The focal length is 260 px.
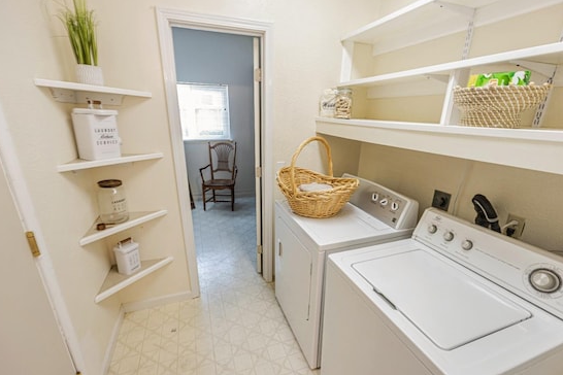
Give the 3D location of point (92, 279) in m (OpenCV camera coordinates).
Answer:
(-1.08, 0.53, 1.45)

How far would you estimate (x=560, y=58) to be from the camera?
2.92 feet

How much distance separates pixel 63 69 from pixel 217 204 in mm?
3071

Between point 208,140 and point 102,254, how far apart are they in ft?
9.82

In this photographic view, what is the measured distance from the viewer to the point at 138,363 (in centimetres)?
155

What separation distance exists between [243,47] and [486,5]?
142 inches

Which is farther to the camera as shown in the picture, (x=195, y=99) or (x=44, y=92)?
(x=195, y=99)

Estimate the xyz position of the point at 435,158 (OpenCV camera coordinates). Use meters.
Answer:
(0.91, -0.17, 1.51)

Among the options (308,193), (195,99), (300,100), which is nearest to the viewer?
(308,193)

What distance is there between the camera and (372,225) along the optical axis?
1499mm

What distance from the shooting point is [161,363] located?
1556mm

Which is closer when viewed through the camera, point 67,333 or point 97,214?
point 67,333

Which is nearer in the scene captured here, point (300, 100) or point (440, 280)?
point (440, 280)

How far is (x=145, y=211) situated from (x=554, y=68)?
2.26 metres

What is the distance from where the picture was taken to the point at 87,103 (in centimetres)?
148

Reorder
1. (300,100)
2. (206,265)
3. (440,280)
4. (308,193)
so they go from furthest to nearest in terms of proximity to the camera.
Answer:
(206,265) > (300,100) > (308,193) > (440,280)

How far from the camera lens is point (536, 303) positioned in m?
0.86

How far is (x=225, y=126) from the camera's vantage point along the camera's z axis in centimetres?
450

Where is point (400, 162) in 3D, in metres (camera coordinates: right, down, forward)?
(0.83, -0.17, 1.78)

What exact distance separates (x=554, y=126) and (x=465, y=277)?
0.71 m

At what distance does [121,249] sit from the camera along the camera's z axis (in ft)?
5.62

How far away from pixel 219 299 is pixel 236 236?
114cm

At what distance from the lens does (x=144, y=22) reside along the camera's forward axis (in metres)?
1.56
